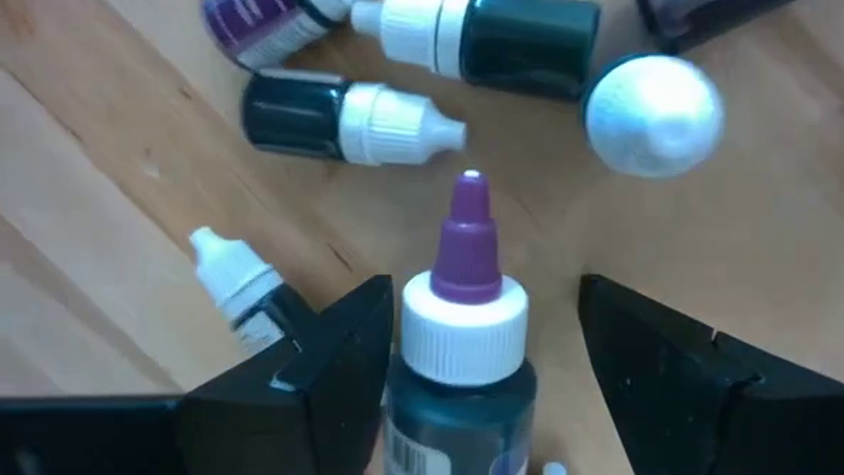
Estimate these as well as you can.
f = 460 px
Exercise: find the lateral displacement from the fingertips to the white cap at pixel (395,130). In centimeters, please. 2.2 cm left
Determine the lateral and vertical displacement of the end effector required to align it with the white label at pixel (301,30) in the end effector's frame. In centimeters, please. 4.2 cm left / 5.9 cm up
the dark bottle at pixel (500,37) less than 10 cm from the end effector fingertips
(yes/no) Yes
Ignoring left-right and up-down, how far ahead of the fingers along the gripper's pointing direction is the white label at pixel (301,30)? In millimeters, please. ~9 mm
